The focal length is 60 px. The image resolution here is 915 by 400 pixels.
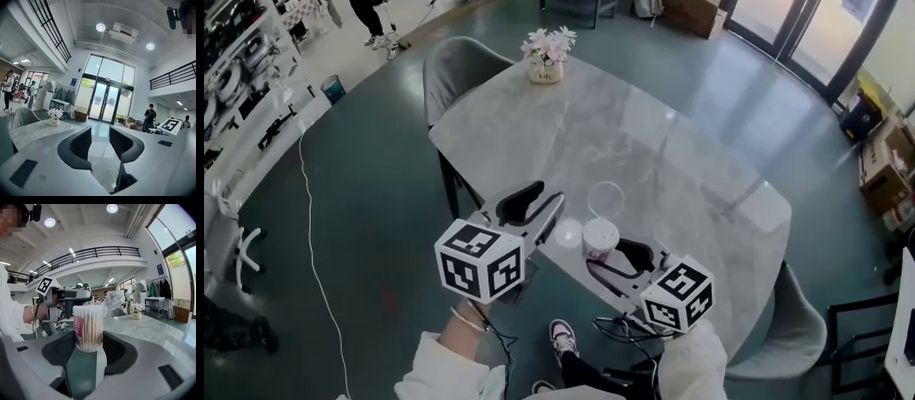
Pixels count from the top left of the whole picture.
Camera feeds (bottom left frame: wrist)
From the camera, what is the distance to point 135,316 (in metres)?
0.63

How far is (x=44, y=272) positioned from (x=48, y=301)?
14.227 ft

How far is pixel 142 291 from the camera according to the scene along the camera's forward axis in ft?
9.46

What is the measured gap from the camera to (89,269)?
94.42 inches

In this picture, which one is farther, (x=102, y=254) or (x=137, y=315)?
(x=102, y=254)

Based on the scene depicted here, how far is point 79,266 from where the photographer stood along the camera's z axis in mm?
2298

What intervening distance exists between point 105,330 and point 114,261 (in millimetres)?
2855

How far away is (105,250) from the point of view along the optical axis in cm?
245.0

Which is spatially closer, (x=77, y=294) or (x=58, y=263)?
(x=77, y=294)

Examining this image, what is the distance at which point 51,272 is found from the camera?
7.144 feet

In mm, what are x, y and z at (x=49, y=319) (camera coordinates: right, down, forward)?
(-160, 59, 148)

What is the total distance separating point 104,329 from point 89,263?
2.67m

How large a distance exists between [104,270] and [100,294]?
2.52m

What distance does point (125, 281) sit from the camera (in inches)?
200.26

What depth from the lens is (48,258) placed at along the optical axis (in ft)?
11.68

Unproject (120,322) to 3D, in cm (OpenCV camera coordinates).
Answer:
(25.2, 22.8, 61.2)

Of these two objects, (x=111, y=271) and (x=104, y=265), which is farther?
(x=111, y=271)
